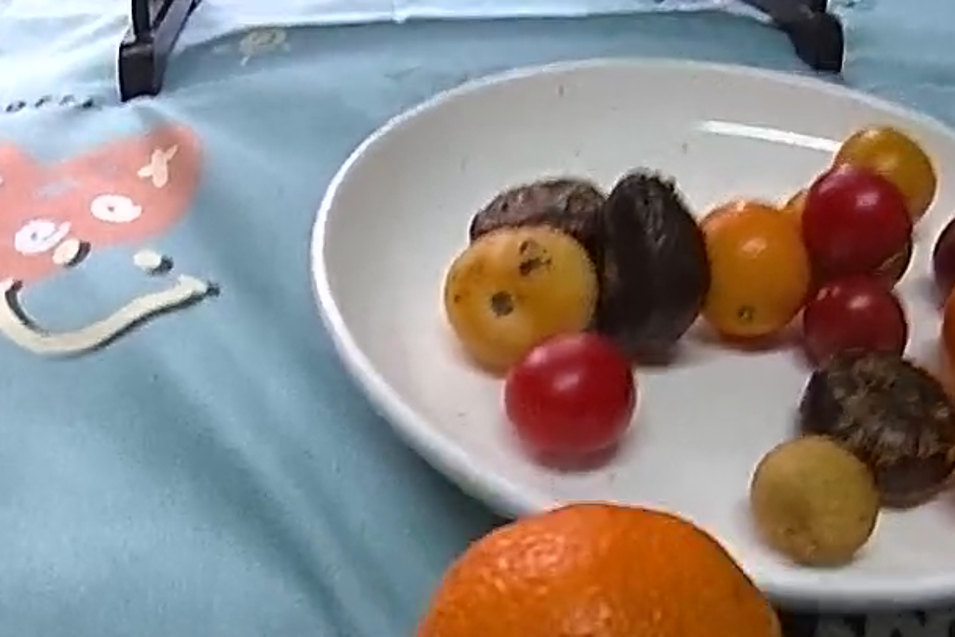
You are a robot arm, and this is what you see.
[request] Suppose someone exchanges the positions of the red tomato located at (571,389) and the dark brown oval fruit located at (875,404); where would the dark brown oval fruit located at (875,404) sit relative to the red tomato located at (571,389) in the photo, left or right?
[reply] left
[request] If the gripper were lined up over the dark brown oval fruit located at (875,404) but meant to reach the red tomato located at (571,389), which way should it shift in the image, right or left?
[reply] left
